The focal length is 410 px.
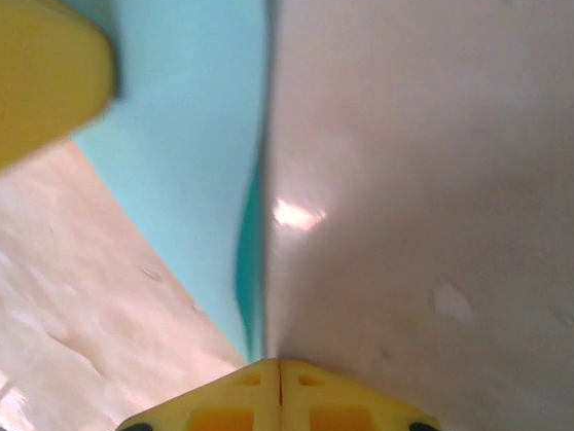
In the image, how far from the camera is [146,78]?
0.255 feet

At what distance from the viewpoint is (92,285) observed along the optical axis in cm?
11.1

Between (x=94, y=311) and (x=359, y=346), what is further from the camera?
(x=94, y=311)

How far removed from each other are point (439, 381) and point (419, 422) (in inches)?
0.55

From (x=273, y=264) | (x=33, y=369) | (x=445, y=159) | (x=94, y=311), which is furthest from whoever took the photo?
(x=33, y=369)

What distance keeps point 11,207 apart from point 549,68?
0.13m

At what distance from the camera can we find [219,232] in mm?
84

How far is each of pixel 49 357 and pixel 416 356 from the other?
127 mm

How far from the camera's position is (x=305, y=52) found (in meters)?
0.06

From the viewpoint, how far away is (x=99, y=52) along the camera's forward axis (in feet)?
0.24

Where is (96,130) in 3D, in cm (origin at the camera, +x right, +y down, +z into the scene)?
(-4.2, -1.9, 8.8)

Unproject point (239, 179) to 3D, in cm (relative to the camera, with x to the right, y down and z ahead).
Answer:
(-0.9, -0.7, 7.7)

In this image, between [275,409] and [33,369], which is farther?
[33,369]

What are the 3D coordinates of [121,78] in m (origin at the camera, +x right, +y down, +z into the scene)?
(-0.033, -0.027, 0.080)

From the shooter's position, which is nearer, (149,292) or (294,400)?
(294,400)

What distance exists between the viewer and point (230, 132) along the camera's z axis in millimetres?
74

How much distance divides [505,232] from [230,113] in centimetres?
4.9

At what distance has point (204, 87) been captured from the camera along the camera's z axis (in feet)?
0.24

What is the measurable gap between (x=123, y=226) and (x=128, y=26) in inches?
1.76

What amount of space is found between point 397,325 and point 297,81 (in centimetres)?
4.7

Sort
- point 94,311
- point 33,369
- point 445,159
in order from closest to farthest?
point 445,159 → point 94,311 → point 33,369

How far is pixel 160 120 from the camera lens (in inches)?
3.14

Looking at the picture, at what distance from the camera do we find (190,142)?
0.258ft
